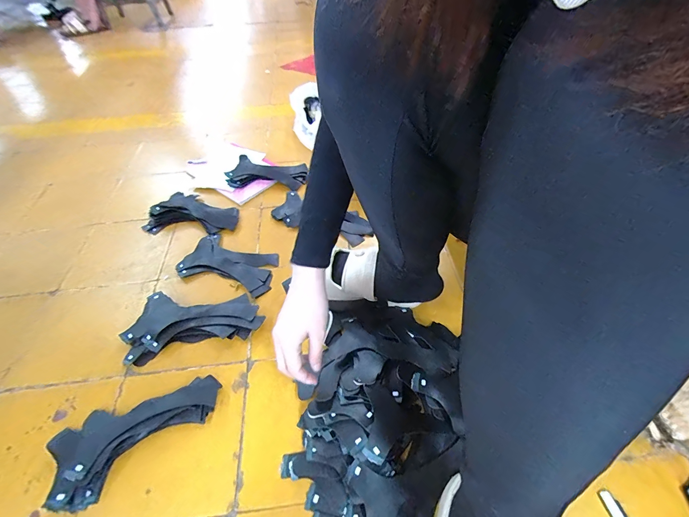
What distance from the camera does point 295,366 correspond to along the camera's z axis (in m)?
0.398

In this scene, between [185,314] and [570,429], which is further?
[185,314]

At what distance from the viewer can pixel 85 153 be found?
964mm

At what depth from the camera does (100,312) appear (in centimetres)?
60.1

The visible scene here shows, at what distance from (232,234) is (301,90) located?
1.776ft

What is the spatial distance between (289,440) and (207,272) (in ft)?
1.187

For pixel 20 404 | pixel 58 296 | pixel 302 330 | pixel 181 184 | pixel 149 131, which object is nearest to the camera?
pixel 302 330

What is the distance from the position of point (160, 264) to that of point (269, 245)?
22.8 centimetres

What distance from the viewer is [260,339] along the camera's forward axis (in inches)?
21.71

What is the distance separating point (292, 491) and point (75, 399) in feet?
1.221

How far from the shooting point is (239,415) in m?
0.477

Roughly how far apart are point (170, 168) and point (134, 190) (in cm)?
21.7

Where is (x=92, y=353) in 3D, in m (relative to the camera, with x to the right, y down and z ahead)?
(-0.436, 0.164, 0.554)

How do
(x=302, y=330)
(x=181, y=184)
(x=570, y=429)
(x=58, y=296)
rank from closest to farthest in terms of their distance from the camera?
(x=570, y=429) → (x=302, y=330) → (x=58, y=296) → (x=181, y=184)

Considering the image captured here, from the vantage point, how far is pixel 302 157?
37.33 inches

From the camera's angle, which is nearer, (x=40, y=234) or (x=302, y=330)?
(x=302, y=330)

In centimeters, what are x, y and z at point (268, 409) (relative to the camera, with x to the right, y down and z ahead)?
(-11.4, 22.8, 48.4)

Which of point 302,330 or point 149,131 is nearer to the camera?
point 302,330

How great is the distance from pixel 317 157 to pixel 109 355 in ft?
1.624

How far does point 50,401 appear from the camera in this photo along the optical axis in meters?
0.492

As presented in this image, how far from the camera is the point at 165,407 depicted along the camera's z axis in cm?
46.8

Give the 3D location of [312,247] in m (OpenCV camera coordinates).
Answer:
(-0.043, -0.014, 0.422)

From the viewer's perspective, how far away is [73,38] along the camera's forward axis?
189.6cm
